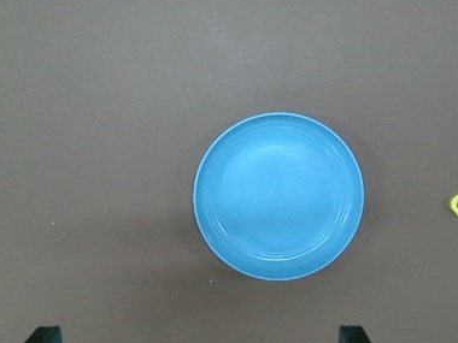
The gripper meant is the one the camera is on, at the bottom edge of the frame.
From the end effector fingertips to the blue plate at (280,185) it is 39.9cm.
